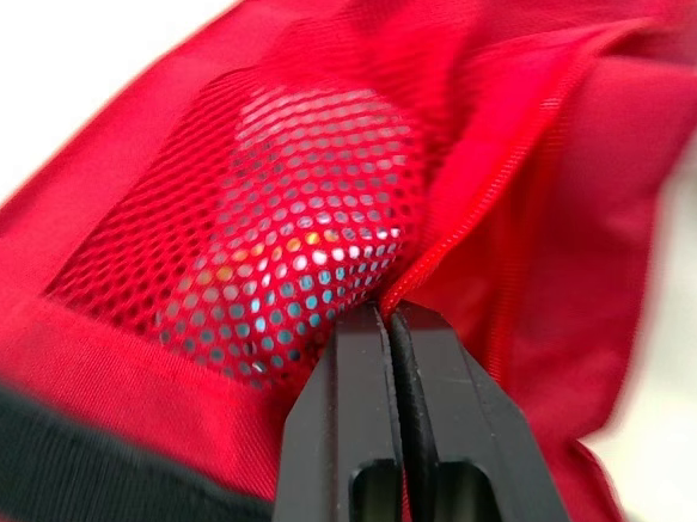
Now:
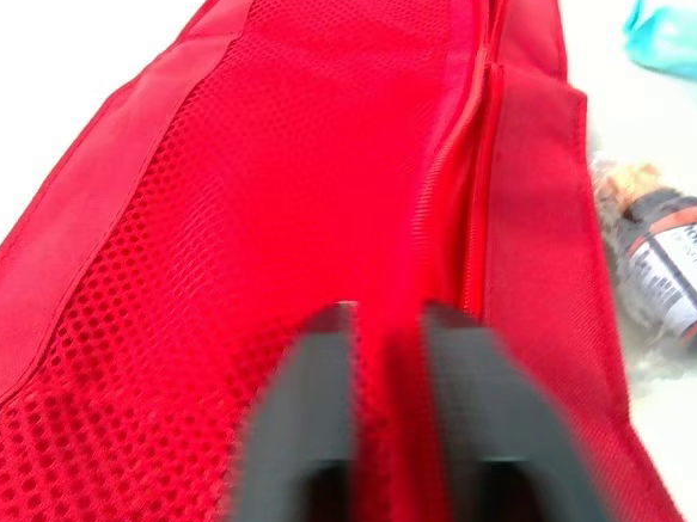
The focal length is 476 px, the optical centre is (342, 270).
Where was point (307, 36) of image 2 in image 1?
out of view
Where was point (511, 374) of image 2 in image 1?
on the gripper
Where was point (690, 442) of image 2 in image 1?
out of view
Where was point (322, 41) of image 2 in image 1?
out of view
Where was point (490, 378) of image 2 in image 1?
on the gripper
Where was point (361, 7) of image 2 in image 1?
out of view
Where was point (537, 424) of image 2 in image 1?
on the gripper
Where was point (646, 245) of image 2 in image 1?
out of view
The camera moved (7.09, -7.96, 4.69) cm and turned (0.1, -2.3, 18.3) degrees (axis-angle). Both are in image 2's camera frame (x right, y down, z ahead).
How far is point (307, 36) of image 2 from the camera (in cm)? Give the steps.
Match in image 1: out of view, so can't triangulate
Estimated depth ≈ 16.6 cm
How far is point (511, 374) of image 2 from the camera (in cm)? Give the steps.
Match in image 1: it moves with the camera, so can't triangulate
Estimated depth ≈ 7.1 cm
